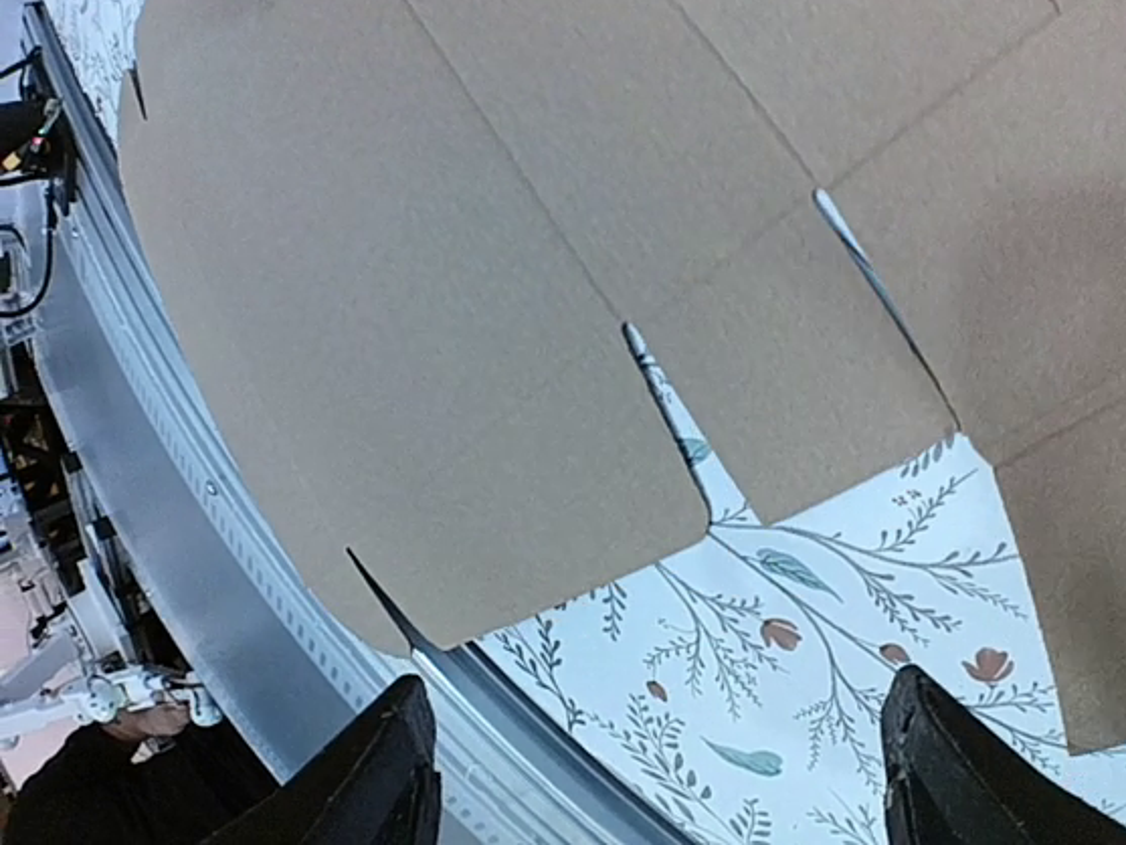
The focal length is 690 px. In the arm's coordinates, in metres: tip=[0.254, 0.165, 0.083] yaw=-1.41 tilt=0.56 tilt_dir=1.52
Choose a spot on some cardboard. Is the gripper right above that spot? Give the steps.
Cardboard: pixel (1076, 233)
Spot straight below the gripper: (824, 490)
Error right in the picture ≈ 0.048 m
Error up in the picture ≈ 0.064 m
Picture right, in the arm's axes = (cos(yaw), sin(yaw)) = (cos(-1.41), sin(-1.41)) = (0.160, -0.987)
Picture up, in the arm's axes = (-sin(yaw), cos(yaw)) = (0.987, 0.160)
Move = error right × picture right + error up × picture up = 0.048 × (0.160, -0.987) + 0.064 × (0.987, 0.160) = (0.071, -0.037) m
New position = tip + move = (0.254, 0.165) + (0.071, -0.037) = (0.325, 0.128) m
Length of the move = √(0.071² + (-0.037)²) = 0.080 m
Lined up (within 0.02 m)? 0.080 ≥ 0.02, so no
